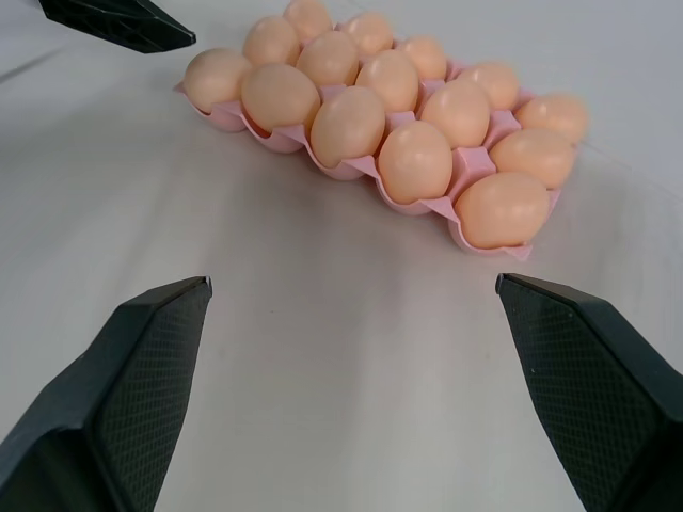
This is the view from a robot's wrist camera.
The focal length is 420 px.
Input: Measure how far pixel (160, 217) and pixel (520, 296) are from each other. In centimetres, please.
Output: 21.1
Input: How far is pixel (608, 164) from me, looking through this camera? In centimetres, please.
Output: 29.5
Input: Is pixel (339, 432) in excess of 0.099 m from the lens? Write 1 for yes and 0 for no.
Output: 1
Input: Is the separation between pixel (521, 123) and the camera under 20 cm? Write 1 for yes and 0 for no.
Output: 0
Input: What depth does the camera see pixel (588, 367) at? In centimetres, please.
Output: 6.8
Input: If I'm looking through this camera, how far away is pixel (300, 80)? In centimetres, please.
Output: 25.1
